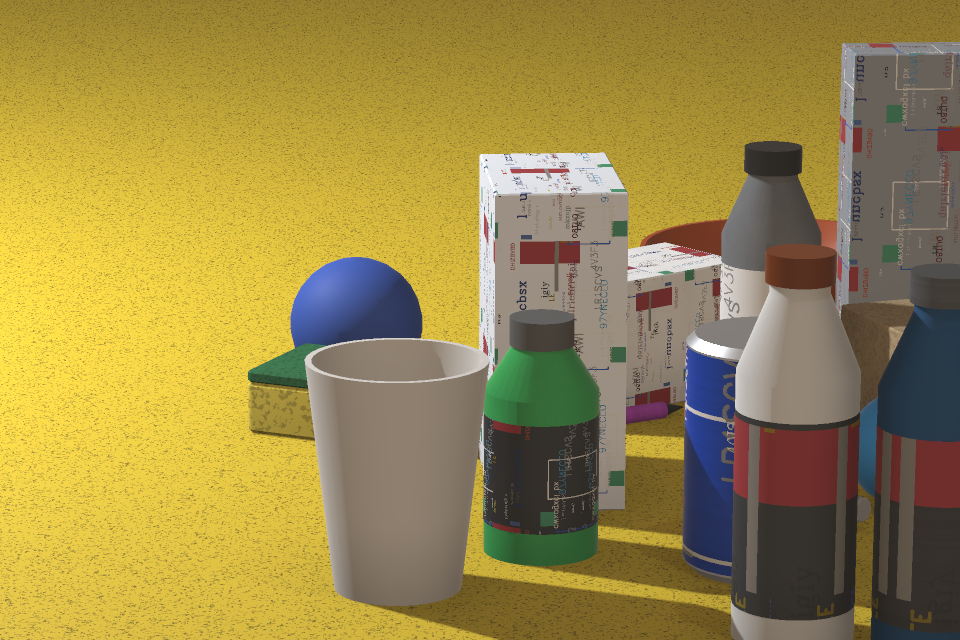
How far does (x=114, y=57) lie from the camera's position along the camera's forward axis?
3.03m

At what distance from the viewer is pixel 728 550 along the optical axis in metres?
1.60

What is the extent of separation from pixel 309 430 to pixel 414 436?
0.30m

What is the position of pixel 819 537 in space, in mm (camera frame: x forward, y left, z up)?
(1500, -144, -92)

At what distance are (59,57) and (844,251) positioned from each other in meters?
1.21

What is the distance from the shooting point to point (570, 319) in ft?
5.34

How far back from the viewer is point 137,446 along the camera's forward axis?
72.01 inches

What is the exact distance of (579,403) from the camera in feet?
5.32

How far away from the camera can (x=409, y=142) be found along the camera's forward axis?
8.707 feet

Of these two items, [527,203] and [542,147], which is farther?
[542,147]

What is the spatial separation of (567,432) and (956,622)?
219 mm

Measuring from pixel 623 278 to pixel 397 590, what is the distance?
0.697 ft

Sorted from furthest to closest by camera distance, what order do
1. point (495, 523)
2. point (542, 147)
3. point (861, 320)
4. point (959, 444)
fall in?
point (542, 147), point (861, 320), point (495, 523), point (959, 444)

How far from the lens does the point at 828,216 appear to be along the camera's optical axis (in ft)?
7.86

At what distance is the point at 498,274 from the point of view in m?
1.69

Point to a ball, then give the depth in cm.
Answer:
(355, 304), 190.5 cm

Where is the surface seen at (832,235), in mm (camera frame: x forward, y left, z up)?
(2155, -214, 51)

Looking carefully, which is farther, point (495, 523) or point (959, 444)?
point (495, 523)

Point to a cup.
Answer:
(397,463)
